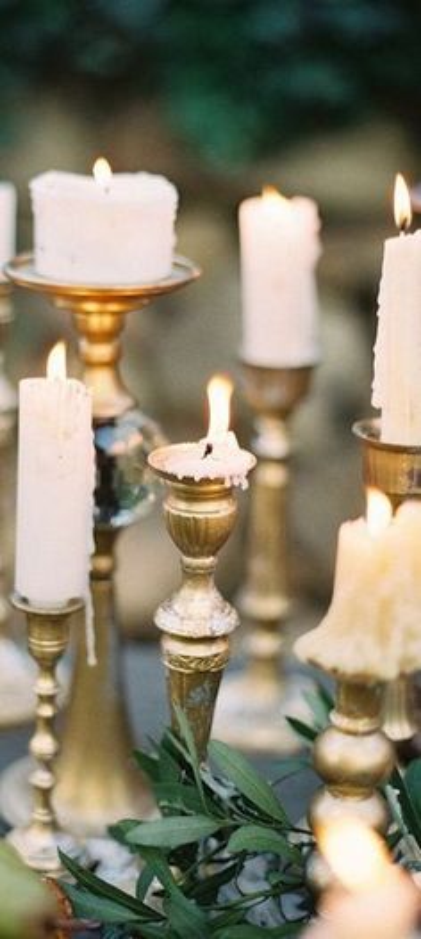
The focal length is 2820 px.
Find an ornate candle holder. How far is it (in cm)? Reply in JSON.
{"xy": [266, 576], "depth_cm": 194.4}
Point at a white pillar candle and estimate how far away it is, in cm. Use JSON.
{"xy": [54, 490], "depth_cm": 154.6}
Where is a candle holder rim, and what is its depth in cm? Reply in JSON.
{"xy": [189, 480], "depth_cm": 145.1}
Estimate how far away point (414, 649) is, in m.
1.357
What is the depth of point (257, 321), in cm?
186.5
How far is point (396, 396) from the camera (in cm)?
153.6
